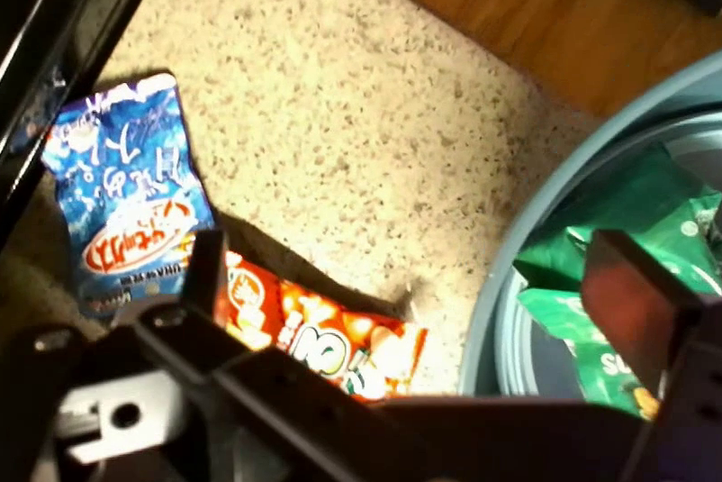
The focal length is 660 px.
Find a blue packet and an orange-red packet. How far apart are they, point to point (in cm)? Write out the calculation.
Blue packet: at (126, 181), depth ≈ 35.4 cm
Orange-red packet: at (329, 334), depth ≈ 36.3 cm
Difference across the image ≈ 13.8 cm
Depth difference = 36.3 − 35.4 = 0.9 cm
Distance = √(difference across the image² + depth difference²) = √(13.8² + 0.9²) = 13.8 cm
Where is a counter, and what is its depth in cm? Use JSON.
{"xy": [329, 63], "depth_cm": 35.5}
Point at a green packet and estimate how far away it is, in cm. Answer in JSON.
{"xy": [653, 211], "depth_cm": 25.9}
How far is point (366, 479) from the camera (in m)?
0.072
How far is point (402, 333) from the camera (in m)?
0.351
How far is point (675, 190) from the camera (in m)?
0.262
